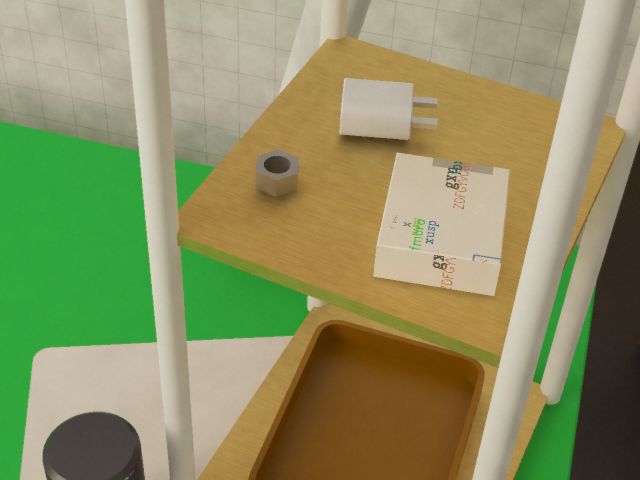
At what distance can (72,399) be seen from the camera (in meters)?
0.935

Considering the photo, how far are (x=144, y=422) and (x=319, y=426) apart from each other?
145 mm

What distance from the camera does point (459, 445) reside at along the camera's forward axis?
87.4 centimetres

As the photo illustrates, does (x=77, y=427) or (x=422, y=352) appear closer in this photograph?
(x=77, y=427)

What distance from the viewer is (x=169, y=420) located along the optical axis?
777 millimetres

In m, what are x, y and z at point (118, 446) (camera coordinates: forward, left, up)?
(0.757, 0.137, -0.140)

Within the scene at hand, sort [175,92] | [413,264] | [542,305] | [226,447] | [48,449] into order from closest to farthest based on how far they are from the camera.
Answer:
[542,305], [413,264], [48,449], [226,447], [175,92]

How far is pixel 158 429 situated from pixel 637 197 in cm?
179.8

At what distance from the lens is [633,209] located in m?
2.458

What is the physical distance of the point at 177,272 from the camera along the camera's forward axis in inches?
26.69

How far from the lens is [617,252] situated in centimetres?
235.8

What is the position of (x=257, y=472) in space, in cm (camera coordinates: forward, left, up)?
(84.9, 4.8, -17.7)

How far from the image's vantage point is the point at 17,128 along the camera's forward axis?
3.914 feet

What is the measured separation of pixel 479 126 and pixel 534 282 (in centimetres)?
22.3

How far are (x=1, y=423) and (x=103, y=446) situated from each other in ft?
0.651

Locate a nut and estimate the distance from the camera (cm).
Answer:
(277, 172), 70.0 cm

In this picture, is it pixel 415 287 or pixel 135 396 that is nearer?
pixel 415 287

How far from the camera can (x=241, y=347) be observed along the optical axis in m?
0.983

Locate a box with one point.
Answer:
(443, 224)
